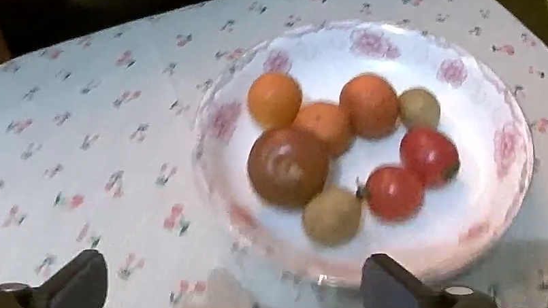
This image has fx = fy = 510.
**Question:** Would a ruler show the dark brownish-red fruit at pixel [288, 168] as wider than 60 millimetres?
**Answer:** no

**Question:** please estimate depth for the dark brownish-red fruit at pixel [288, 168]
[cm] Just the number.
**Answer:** 24

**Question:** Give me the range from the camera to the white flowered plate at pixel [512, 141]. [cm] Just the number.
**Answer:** 25

